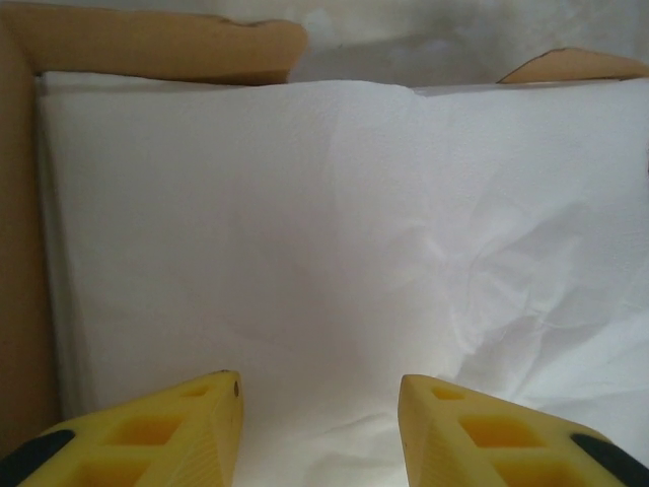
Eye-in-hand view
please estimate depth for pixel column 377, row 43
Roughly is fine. 17 cm
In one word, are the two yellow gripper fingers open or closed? Open
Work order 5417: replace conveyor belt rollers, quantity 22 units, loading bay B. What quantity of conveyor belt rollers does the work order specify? 22 units
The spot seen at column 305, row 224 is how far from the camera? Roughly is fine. 10 cm
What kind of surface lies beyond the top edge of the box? It is a mottled, greyish surface.
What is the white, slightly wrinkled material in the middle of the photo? It appears to be thin, soft sheets of paper or a similar material.
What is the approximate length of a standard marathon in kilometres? About 42.2 kilometres
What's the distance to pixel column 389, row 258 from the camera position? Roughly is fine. 11 cm
